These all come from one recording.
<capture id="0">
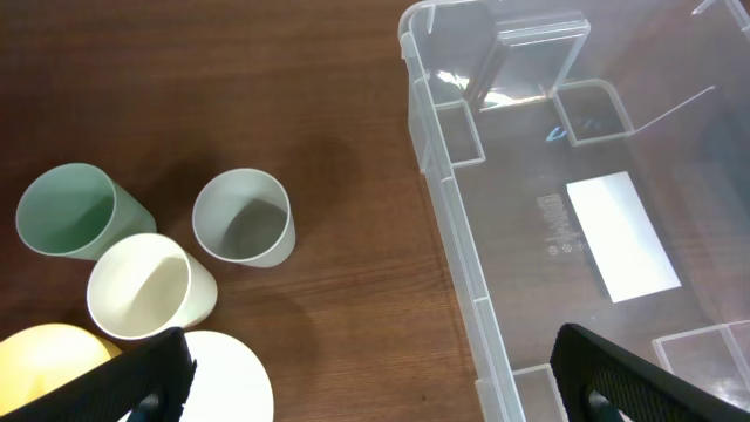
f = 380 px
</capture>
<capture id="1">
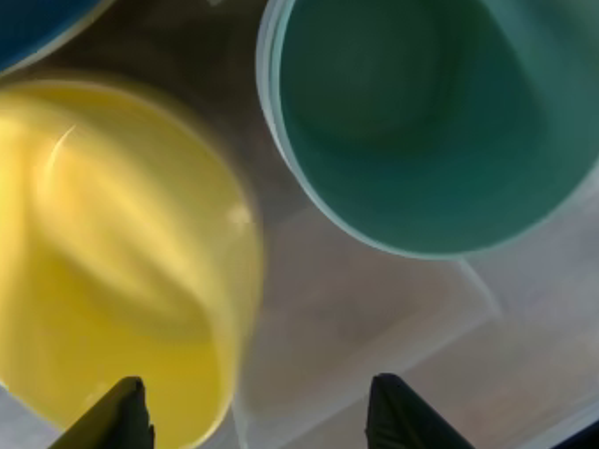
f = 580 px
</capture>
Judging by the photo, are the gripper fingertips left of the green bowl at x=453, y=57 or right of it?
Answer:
Left
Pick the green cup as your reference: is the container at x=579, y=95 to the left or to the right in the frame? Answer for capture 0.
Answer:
Right
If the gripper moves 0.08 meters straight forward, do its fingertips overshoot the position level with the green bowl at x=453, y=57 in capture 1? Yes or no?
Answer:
No
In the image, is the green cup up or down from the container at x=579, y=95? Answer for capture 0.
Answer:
Down
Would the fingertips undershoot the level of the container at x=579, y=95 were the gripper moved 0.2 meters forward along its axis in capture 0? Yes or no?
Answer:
Yes
